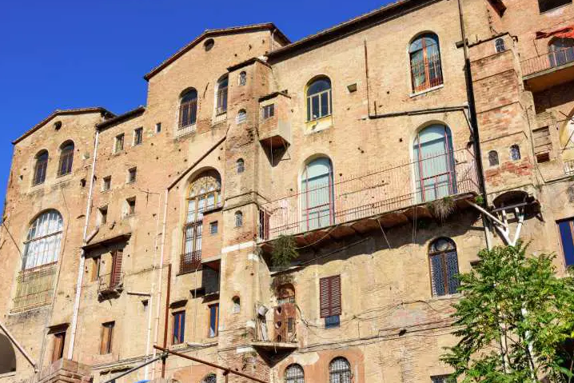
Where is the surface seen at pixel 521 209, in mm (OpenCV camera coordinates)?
(6468, 485, 20482)

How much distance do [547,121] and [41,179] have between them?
22.9 meters

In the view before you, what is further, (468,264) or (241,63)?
(241,63)

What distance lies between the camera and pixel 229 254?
2486cm

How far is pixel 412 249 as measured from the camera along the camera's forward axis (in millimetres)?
22161

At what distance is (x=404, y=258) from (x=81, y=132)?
18.3 metres

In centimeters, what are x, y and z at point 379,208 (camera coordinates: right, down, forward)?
(291, 53, 2339)

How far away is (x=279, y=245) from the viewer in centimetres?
2422

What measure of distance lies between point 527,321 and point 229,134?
1462cm

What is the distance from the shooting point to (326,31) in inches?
1068

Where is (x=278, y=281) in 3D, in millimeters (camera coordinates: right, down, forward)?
(-279, 2994, 24511)

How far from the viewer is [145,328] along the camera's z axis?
26.9 meters

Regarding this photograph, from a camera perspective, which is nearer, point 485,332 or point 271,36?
point 485,332

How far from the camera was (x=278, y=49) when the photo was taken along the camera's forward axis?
28.3m

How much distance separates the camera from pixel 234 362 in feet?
75.7

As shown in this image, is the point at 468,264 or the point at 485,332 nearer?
the point at 485,332

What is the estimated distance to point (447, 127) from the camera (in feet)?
77.1

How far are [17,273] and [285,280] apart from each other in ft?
47.4

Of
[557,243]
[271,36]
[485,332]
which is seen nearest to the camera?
[485,332]

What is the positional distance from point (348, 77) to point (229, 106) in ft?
15.7

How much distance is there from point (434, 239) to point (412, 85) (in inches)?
224

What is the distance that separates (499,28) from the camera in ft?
80.3

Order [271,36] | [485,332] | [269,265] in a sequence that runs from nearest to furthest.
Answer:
[485,332], [269,265], [271,36]
